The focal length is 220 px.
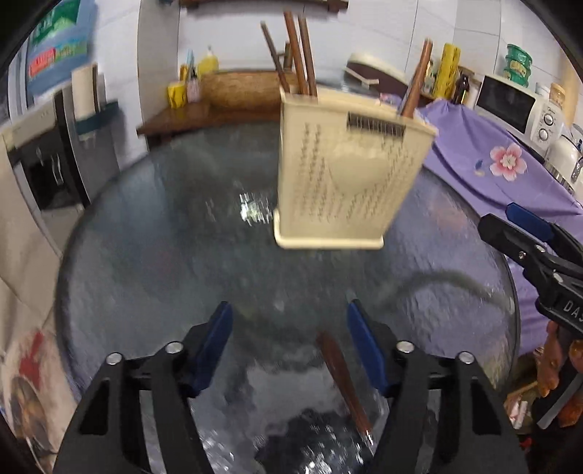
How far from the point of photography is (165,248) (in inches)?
9.10

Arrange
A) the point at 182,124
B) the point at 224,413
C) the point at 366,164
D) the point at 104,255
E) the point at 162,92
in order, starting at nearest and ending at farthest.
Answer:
the point at 224,413 → the point at 366,164 → the point at 104,255 → the point at 182,124 → the point at 162,92

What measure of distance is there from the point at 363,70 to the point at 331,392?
1050mm

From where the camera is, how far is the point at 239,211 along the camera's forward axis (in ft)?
0.943

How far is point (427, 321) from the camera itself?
0.200 metres

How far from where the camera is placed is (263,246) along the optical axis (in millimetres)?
249

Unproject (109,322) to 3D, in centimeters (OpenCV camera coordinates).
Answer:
(-18.1, 7.7, 15.8)

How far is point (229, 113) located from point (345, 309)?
716 mm

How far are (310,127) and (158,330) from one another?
213 millimetres

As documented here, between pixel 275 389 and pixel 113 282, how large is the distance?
0.203 m

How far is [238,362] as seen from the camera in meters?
0.160

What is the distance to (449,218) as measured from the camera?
0.349 meters

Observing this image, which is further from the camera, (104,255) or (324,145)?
(104,255)

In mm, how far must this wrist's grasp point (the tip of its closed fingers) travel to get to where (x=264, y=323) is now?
70

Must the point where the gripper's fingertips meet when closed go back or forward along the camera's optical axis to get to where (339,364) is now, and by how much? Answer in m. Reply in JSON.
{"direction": "forward", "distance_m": 0.036}

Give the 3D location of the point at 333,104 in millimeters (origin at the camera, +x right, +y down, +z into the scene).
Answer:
(31, -102, 137)

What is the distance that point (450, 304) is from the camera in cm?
21.6

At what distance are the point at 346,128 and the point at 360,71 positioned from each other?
885 mm

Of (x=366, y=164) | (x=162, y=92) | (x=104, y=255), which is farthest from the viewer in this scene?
(x=162, y=92)

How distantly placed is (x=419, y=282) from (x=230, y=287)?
0.705 feet

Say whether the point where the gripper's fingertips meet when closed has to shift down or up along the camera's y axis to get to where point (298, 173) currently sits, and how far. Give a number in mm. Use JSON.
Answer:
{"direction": "up", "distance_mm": 95}

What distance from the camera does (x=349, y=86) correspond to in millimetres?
632

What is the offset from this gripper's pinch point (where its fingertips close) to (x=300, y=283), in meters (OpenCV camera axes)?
(0.009, 0.004, 0.090)

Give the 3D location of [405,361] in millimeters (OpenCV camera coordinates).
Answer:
(41, 41, 64)

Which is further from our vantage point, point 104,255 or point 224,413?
point 104,255

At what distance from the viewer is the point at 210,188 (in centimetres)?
31.8

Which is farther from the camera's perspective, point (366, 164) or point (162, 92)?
point (162, 92)
